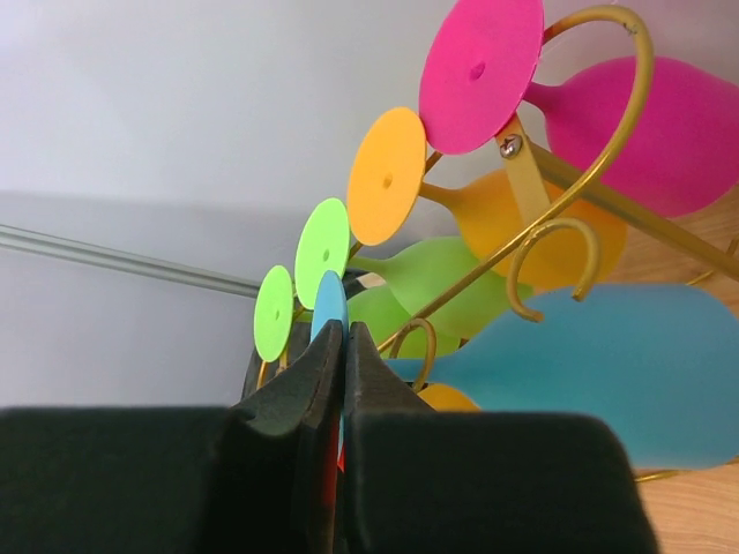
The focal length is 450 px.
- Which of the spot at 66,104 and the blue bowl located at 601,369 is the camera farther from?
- The spot at 66,104 is further.
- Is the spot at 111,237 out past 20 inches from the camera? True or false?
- True
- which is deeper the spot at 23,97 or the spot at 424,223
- The spot at 424,223 is the farther one.
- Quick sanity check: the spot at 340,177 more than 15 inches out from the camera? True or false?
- True
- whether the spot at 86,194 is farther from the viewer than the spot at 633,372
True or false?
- True
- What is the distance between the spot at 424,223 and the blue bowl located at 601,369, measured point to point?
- Looks like 17.0 inches.
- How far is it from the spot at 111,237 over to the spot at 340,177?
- Somewhere around 19.0 inches.
